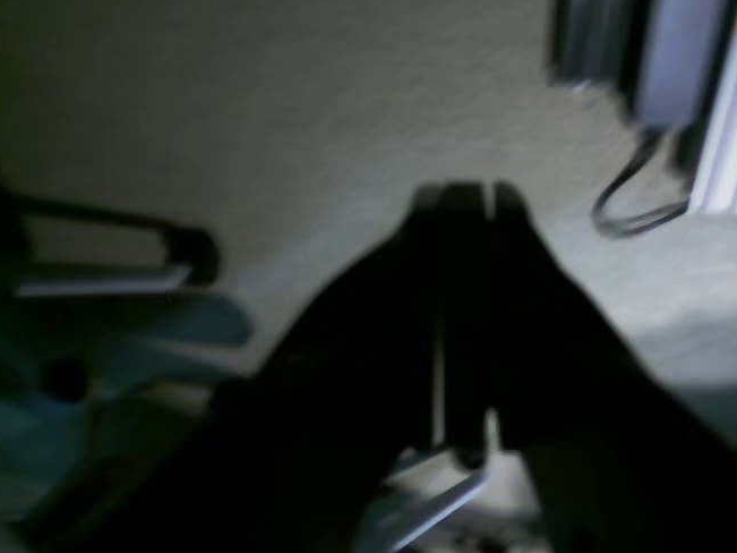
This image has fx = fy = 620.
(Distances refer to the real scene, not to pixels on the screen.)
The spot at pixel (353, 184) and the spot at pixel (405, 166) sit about 6.9 centimetres from each other.
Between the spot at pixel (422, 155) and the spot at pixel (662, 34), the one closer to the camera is the spot at pixel (662, 34).
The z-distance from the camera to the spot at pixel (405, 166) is 70.9 centimetres.
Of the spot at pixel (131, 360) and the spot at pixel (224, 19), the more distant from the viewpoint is the spot at pixel (131, 360).
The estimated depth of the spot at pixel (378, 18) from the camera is 61.4 centimetres.
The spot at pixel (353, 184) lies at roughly 74.0 centimetres from the camera.
